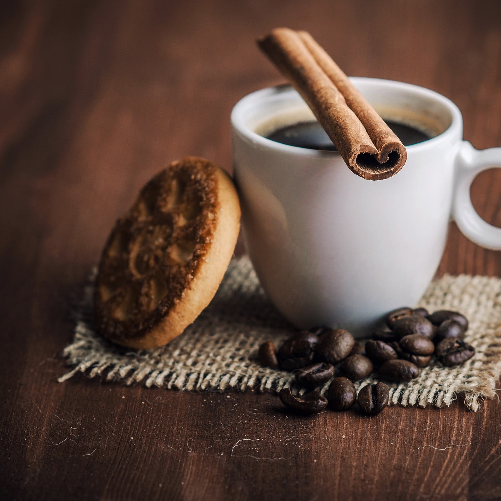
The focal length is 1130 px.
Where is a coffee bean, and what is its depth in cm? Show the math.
Location: (304, 401)
Edges: (279, 398), (326, 405)
Size in pixels = sqrt((326 - 279)**2 + (405 - 398)**2) = 48 px
True size ~ 1.2 cm
Depth = focal length * true size / size in pixels = 1130 * 1.2 / 48 = 28.2 cm
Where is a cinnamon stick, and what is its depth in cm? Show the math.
Location: (336, 103)
Edges: (273, 30), (394, 172)
Size in pixels = sqrt((394 - 273)**2 + (172 - 30)**2) = 187 px
True size ~ 4.9 cm
Depth = focal length * true size / size in pixels = 1130 * 4.9 / 187 = 29.6 cm
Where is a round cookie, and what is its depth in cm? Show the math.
Location: (167, 254)
Edges: (119, 344), (215, 166)
Size in pixels = sqrt((215 - 119)**2 + (344 - 166)**2) = 202 px
True size ~ 5.5 cm
Depth = focal length * true size / size in pixels = 1130 * 5.5 / 202 = 30.8 cm
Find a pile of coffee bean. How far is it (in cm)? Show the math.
Location: (366, 359)
Edges: (262, 364), (464, 333)
Size in pixels = sqrt((464 - 262)**2 + (364 - 333)**2) = 204 px
True size ~ 5.4 cm
Depth = focal length * true size / size in pixels = 1130 * 5.4 / 204 = 29.9 cm
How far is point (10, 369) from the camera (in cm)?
30.4
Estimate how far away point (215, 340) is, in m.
0.316
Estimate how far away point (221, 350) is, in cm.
31.0
